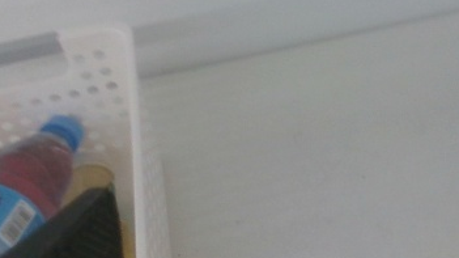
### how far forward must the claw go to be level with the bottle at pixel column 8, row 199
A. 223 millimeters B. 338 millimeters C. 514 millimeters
A

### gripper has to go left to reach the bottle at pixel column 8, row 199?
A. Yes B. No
A

